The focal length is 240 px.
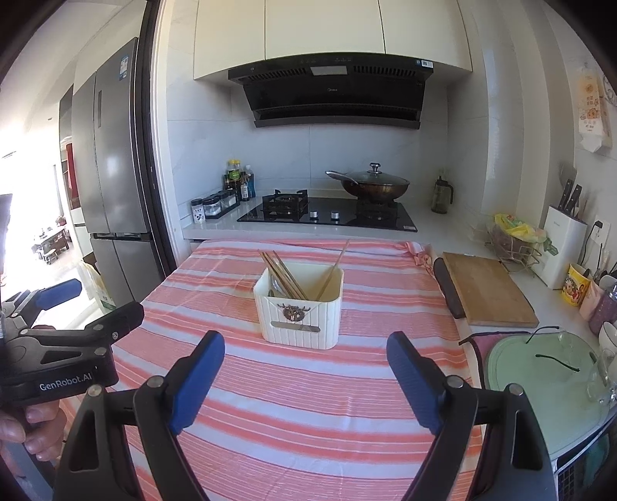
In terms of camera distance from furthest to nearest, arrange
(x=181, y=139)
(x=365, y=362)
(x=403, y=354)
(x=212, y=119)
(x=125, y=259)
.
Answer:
1. (x=125, y=259)
2. (x=212, y=119)
3. (x=181, y=139)
4. (x=365, y=362)
5. (x=403, y=354)

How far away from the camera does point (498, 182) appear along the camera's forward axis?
63.7 cm

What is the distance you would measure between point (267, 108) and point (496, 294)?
49.70 inches

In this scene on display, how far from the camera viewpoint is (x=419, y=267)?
704 mm

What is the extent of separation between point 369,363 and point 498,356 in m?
0.257

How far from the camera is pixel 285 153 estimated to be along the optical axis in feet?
4.153

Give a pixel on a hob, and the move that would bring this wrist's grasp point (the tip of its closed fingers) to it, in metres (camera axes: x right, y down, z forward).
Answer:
[328,214], offset (0.103, -0.263, 0.886)

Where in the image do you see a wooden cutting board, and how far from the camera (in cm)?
(488, 289), 46.1 cm

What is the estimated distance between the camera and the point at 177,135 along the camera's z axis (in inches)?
32.15

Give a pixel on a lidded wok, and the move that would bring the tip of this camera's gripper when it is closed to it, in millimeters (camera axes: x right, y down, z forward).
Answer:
(370, 185), offset (261, -356, 744)

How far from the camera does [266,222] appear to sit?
964 millimetres

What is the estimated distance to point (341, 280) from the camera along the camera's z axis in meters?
0.454

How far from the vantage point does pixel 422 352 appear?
41.7 centimetres

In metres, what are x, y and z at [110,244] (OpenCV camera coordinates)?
(-1.201, -0.138, 1.103)

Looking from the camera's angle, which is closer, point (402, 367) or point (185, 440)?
point (402, 367)

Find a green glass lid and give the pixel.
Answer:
[548,374]

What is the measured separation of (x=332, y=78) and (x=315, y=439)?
1.260 meters

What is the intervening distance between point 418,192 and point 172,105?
4.365ft

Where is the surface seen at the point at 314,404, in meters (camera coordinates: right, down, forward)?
(0.017, 0.231, 0.349)

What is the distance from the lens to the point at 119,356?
1.325ft

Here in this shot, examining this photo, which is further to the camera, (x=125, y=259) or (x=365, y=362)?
(x=125, y=259)

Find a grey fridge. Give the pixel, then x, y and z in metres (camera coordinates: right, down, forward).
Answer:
[112, 193], at (-1.023, -0.390, 0.908)
